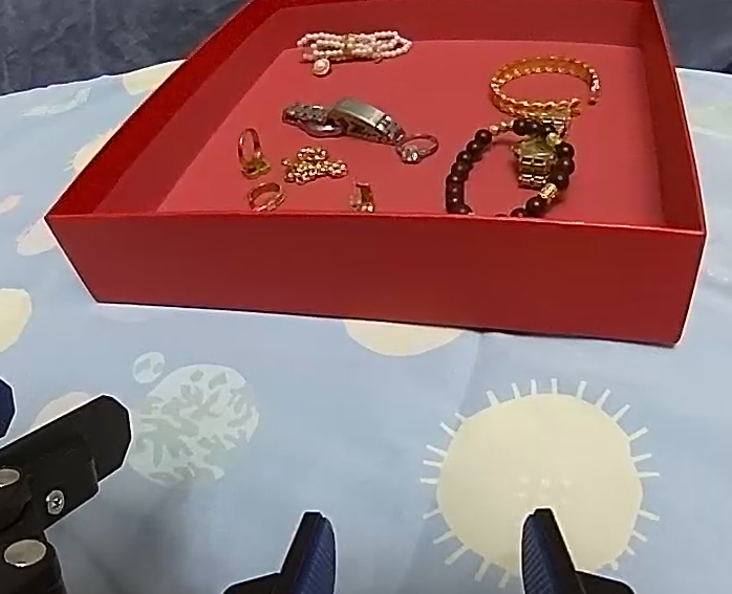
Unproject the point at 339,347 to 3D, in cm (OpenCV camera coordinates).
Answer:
(-1.0, 1.8, 22.9)

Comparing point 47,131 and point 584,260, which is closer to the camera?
point 584,260

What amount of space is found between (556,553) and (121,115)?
400 millimetres

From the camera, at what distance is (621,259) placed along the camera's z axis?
180 mm

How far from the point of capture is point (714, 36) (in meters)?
0.639

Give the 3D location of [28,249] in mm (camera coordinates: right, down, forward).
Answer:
(-182, -29, 315)

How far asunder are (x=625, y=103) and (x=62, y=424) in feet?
0.979

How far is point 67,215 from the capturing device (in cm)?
23.4

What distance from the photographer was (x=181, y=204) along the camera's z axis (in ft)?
1.023

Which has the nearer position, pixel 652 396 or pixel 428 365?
pixel 652 396

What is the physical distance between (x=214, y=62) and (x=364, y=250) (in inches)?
8.01

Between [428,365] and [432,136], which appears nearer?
[428,365]

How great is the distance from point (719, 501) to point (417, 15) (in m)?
0.331

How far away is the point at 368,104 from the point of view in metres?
0.348

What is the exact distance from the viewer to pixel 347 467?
0.194 meters

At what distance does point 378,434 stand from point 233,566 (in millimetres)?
62

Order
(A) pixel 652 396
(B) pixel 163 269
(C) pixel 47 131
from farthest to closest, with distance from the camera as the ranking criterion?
(C) pixel 47 131 → (B) pixel 163 269 → (A) pixel 652 396

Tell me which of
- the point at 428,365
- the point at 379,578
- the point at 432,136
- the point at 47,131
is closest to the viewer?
the point at 379,578

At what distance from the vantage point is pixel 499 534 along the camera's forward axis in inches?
6.71

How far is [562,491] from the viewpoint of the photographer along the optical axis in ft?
0.577

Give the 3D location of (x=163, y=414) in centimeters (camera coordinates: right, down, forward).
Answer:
(-7.3, 4.1, 22.1)

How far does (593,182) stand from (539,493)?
149 millimetres

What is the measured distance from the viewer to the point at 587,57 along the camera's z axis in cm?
34.7
